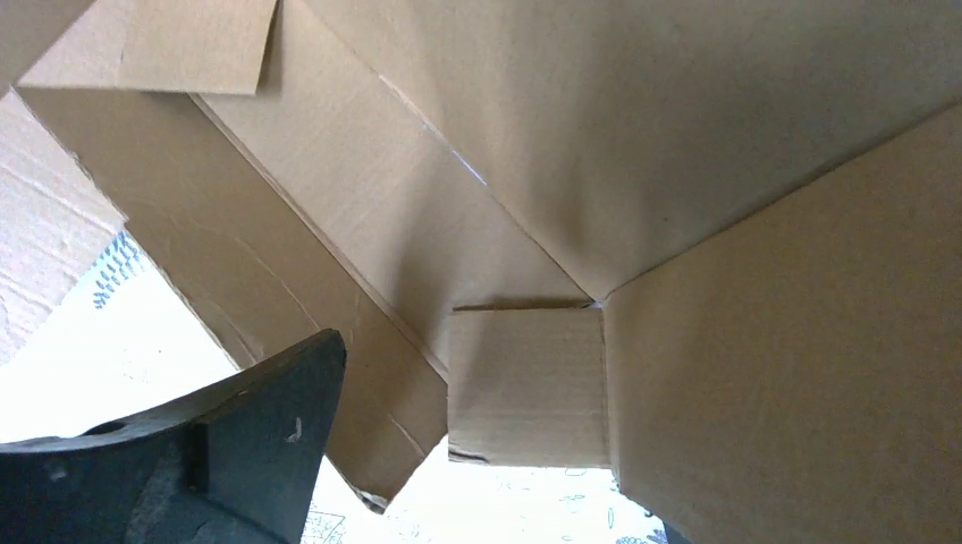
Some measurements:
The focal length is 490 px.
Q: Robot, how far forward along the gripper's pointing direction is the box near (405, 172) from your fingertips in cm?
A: 5.7
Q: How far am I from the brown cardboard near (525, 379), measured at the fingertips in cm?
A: 1.9
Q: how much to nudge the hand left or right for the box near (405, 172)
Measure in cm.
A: left: 2.7
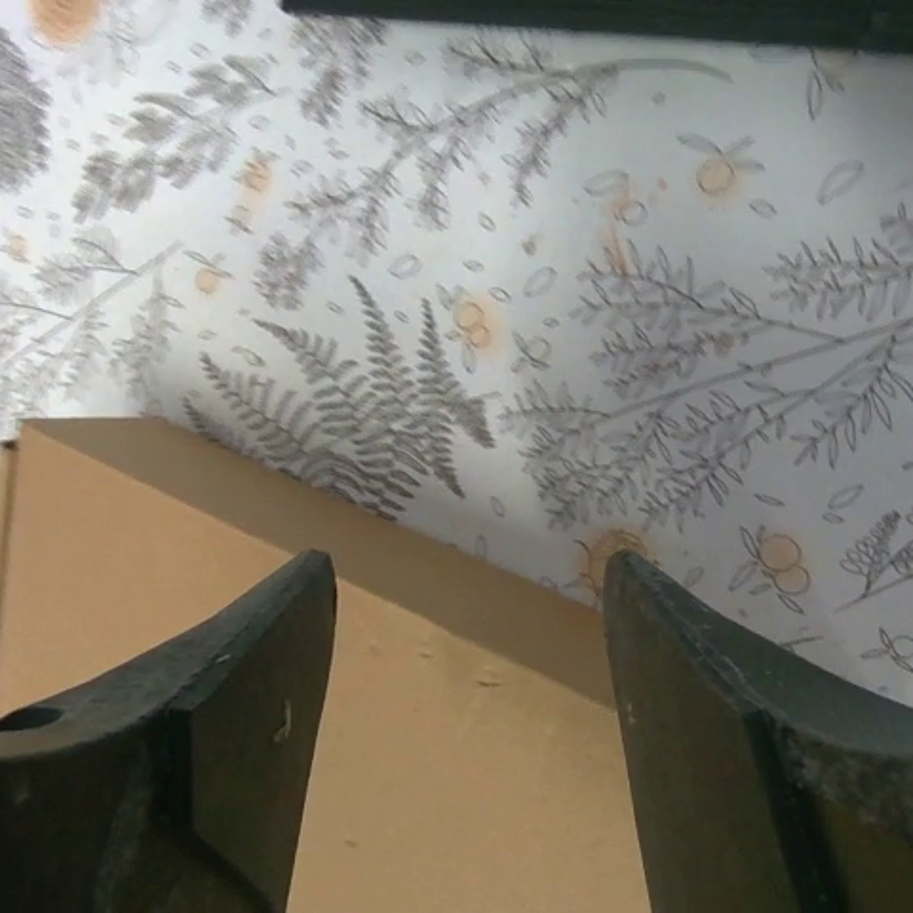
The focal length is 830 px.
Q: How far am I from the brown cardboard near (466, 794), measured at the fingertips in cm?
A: 7.2
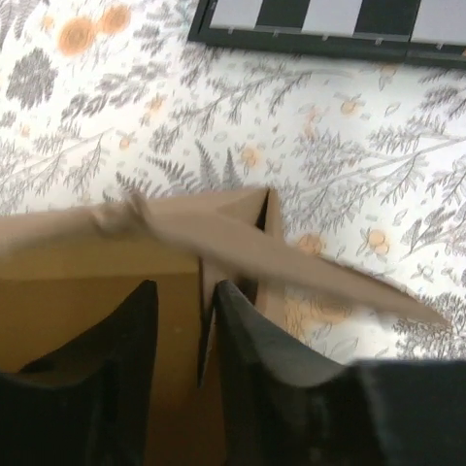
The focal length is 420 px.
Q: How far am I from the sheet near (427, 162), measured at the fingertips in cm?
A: 21.5
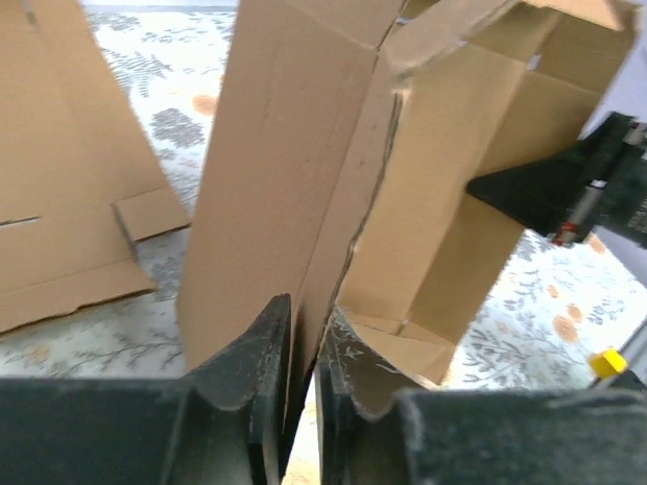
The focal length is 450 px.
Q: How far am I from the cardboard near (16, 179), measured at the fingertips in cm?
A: 36.8
